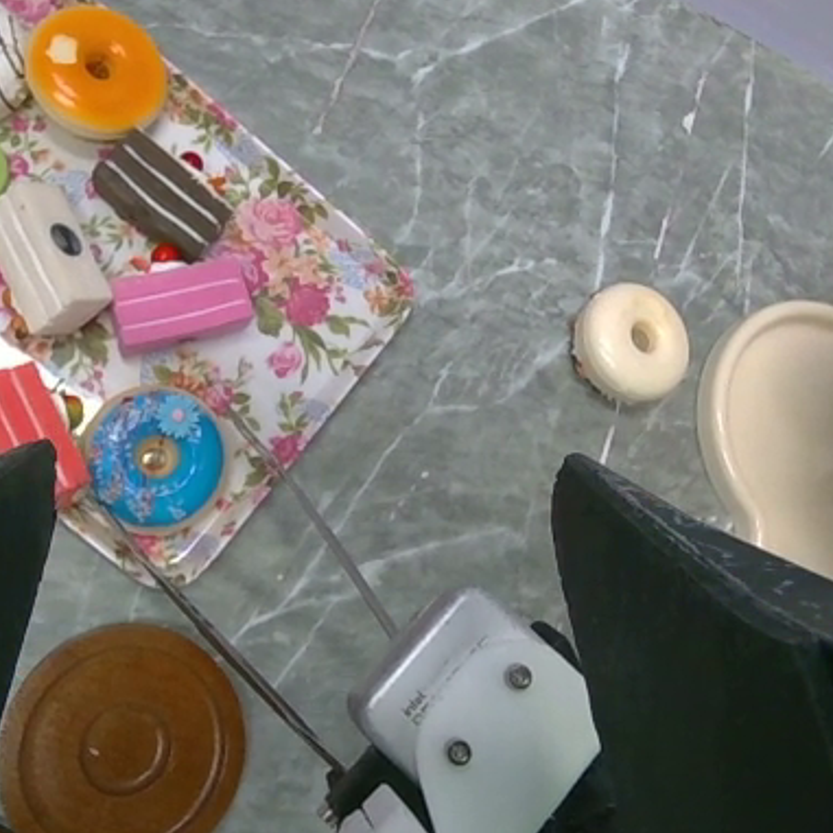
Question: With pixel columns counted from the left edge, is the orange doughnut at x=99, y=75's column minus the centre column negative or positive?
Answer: Negative

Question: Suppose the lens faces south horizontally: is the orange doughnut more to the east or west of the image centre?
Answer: East

